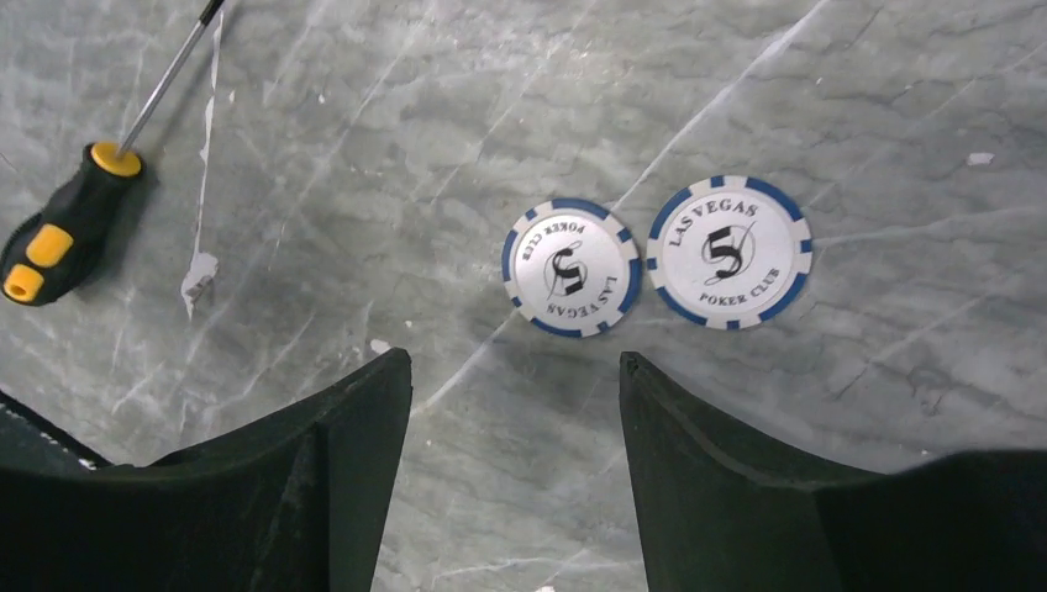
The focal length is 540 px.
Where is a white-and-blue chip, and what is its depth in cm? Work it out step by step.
Location: (572, 270)
Opposite edges: (519, 219), (621, 316)
Size in the image = sqrt((621 - 519)^2 + (316 - 219)^2) = 141 px
True size: about 4.0 cm
Depth = focal length * true size / size in the image = 540 * 4.0 / 141 = 15.3 cm
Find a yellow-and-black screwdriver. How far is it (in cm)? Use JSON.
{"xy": [56, 246], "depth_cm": 19.6}
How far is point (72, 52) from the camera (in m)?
0.195
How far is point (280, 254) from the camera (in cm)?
18.8
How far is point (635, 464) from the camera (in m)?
0.123
